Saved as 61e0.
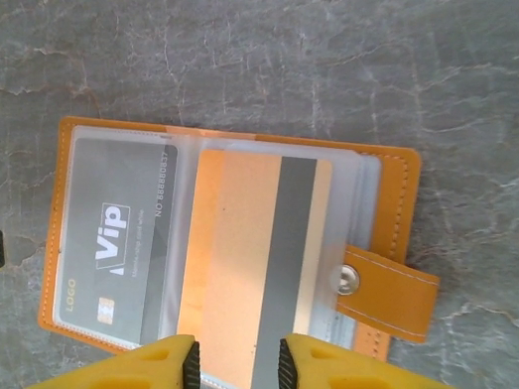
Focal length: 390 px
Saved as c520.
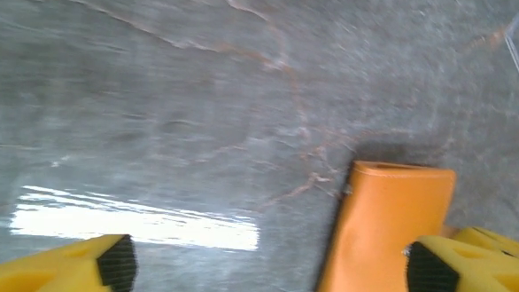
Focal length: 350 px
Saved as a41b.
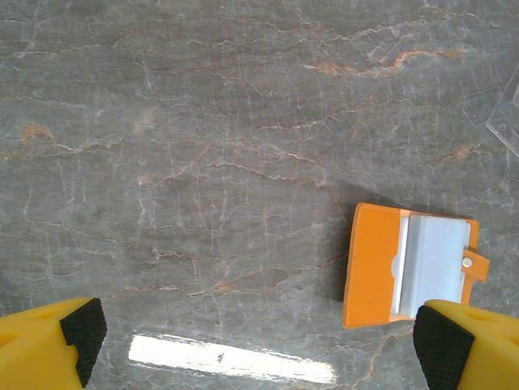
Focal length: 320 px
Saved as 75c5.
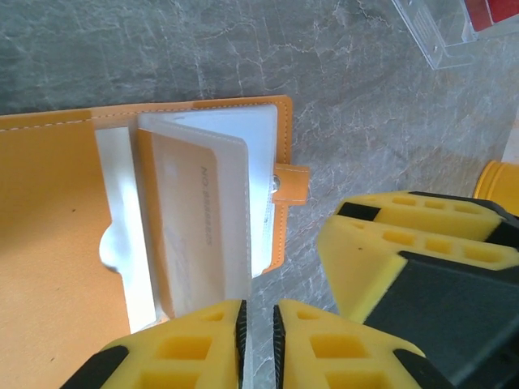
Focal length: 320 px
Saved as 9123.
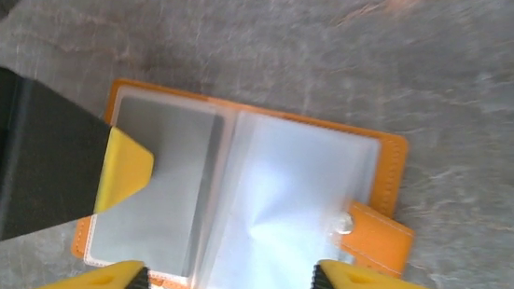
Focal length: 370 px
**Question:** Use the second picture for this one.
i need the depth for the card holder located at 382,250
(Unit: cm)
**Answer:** 20.9 cm

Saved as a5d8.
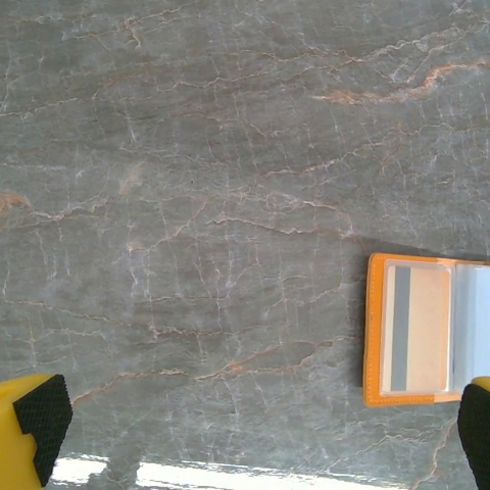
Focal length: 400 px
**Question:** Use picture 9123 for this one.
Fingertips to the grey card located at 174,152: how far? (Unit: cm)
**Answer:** 11.0 cm

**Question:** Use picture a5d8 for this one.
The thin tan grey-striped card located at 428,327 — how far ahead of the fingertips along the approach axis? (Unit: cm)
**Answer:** 16.4 cm

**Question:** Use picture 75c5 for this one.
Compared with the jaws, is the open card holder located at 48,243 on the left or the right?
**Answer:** left

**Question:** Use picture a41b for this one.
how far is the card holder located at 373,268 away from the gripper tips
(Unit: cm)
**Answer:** 20.7 cm

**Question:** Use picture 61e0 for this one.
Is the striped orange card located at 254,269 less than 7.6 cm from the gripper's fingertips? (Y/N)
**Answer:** Y

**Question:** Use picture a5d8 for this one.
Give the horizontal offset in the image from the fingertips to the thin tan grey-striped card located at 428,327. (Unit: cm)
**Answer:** right: 11.7 cm

